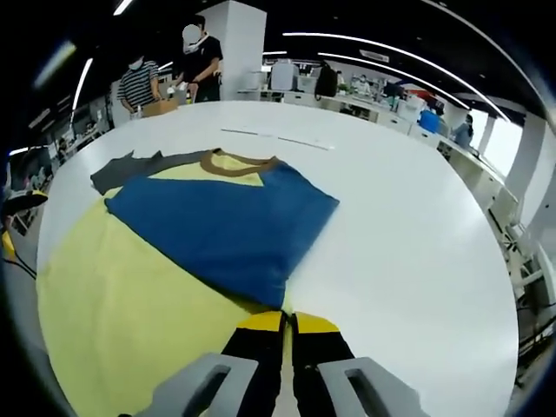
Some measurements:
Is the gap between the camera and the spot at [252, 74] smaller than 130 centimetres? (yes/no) No.
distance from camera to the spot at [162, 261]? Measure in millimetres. 134 millimetres.
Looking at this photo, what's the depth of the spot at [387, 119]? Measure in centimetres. 155.2 centimetres.
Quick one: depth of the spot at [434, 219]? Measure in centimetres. 19.9 centimetres.
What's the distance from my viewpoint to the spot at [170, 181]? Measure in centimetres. 21.7 centimetres.
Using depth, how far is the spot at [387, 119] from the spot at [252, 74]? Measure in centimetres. 185.5 centimetres.
